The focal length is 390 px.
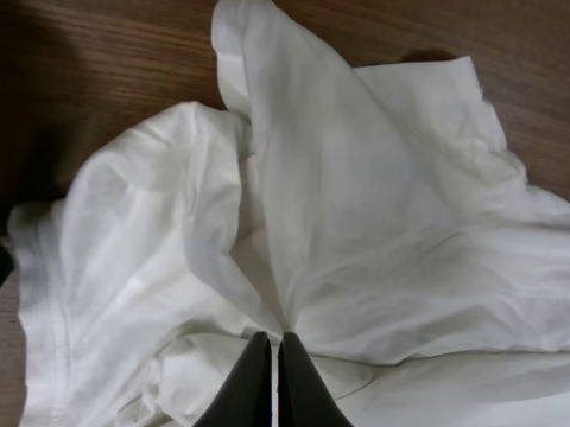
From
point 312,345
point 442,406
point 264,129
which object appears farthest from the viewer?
point 442,406

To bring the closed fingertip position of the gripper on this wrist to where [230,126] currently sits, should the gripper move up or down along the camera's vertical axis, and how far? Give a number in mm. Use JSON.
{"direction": "up", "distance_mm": 70}

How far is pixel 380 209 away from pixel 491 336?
0.167 metres

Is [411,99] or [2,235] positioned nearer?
[2,235]

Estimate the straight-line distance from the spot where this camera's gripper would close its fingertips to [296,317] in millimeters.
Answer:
136

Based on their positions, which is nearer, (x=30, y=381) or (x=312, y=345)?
(x=30, y=381)

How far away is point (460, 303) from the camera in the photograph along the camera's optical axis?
265 millimetres

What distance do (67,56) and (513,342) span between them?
353 mm

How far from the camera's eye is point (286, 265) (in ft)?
0.653

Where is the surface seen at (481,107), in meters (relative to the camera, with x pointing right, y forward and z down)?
(0.105, 0.207, -0.057)

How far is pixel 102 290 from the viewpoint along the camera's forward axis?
184mm

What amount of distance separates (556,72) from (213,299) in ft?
0.787

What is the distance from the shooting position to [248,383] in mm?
67

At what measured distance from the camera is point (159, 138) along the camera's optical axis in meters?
0.155

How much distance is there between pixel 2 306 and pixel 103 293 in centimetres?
4.7

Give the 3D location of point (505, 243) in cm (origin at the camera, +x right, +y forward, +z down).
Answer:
(13.9, 24.4, 1.9)

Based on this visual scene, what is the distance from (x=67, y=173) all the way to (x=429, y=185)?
0.590ft

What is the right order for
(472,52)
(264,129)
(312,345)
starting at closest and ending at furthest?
(264,129) → (472,52) → (312,345)

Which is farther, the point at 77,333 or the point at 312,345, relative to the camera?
the point at 312,345

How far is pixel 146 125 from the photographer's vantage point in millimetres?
153

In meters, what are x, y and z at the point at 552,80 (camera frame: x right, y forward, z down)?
(0.161, 0.232, -0.080)

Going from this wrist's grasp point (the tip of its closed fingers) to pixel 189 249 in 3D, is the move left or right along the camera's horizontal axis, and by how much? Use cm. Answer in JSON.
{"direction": "left", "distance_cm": 3.8}

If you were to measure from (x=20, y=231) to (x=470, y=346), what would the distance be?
0.997 feet

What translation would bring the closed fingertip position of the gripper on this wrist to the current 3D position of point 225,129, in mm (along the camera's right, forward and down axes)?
(-22, 60, -68)

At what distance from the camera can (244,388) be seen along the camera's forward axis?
0.214 ft

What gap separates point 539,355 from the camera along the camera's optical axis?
1.104 ft

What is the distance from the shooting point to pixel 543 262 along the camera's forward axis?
261 mm
